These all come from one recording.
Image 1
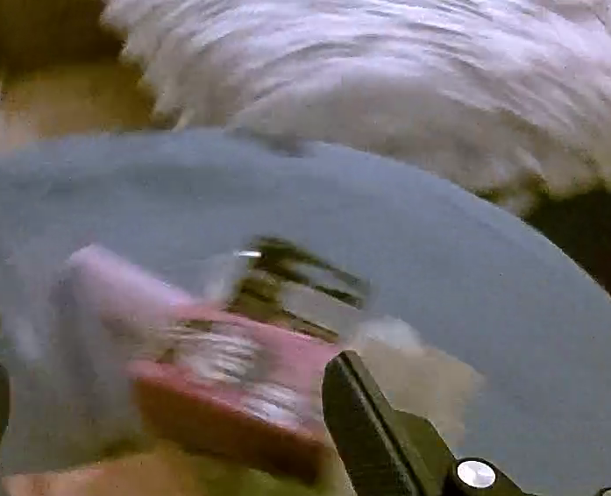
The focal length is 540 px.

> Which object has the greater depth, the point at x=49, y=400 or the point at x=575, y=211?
The point at x=575, y=211.
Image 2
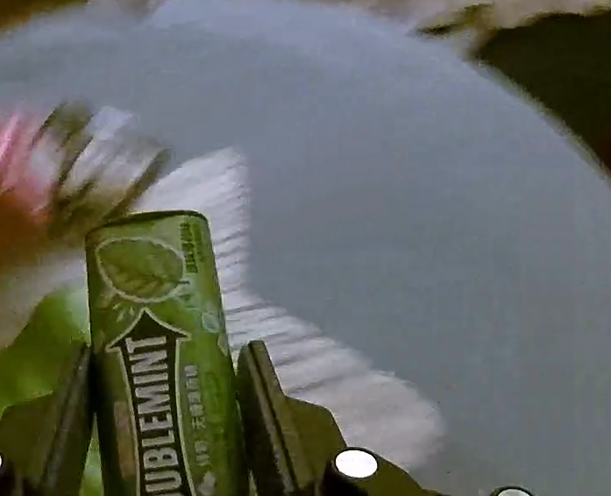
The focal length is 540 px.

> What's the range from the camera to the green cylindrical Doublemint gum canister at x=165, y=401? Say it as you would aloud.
Ten centimetres.
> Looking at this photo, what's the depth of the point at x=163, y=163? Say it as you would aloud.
Twenty-three centimetres.
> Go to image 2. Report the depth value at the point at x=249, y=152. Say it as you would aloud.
Twenty-three centimetres.
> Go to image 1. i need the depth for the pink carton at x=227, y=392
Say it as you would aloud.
Nineteen centimetres.
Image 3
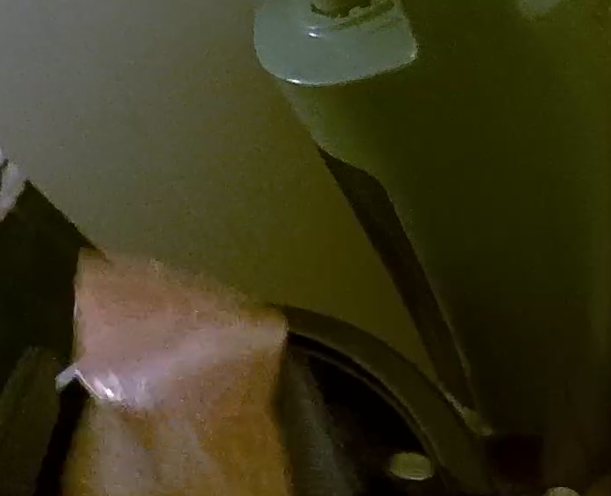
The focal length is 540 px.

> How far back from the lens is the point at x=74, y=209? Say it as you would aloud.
Fifty-three centimetres.
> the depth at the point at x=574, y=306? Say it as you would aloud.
Twenty-six centimetres.
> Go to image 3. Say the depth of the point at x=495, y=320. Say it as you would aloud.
Twenty-seven centimetres.
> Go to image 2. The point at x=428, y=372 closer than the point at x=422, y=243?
Yep.
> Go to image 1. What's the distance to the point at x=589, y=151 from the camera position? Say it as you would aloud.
Sixty-nine centimetres.
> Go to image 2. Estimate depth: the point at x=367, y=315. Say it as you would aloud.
Eighteen centimetres.
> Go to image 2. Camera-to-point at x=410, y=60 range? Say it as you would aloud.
Twenty-six centimetres.
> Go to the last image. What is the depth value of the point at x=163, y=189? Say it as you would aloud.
Fifty centimetres.
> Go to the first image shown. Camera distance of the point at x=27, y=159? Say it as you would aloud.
Thirty-six centimetres.
